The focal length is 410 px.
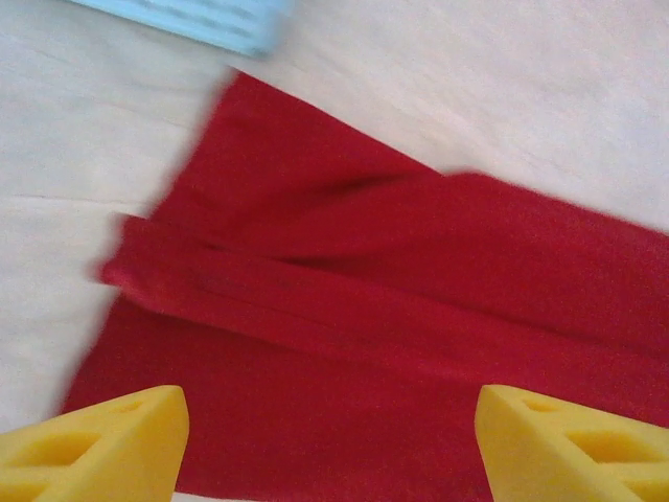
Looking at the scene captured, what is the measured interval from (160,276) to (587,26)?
312 millimetres

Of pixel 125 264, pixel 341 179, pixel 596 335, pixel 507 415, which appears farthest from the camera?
pixel 596 335

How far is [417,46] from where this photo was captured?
0.242 m

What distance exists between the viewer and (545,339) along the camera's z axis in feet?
0.788

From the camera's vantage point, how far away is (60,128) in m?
0.194

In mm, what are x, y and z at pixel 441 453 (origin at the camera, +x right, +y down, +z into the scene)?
(61, 108, 220)

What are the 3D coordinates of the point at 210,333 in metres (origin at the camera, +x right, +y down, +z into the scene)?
(-0.057, 0.039, 0.198)

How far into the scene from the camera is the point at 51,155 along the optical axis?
19.2 cm

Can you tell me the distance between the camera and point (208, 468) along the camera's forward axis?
0.192 metres

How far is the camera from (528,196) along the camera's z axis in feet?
0.802

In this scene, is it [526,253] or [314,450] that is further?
[526,253]

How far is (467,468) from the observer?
222 mm

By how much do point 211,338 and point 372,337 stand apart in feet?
0.269

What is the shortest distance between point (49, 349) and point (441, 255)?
0.656 feet

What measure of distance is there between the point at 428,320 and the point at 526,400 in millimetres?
146

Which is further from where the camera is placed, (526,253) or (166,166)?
(526,253)

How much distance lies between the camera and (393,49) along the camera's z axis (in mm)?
238
